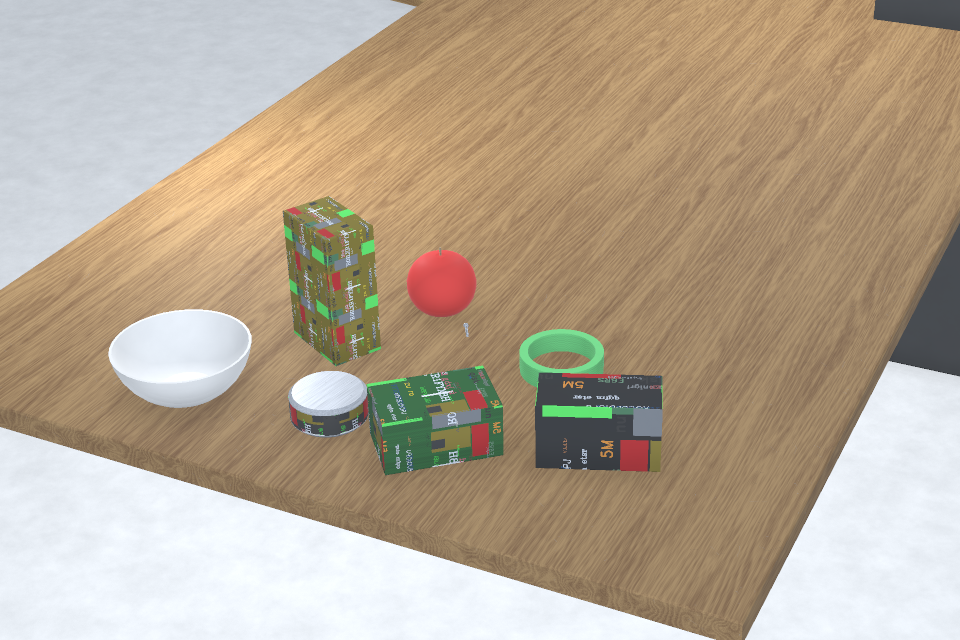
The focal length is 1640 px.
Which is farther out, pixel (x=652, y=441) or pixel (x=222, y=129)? Pixel (x=222, y=129)
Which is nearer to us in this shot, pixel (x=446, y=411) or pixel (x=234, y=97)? Pixel (x=446, y=411)
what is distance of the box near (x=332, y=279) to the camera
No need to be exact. 1.8 meters
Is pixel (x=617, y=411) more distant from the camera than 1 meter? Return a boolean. True
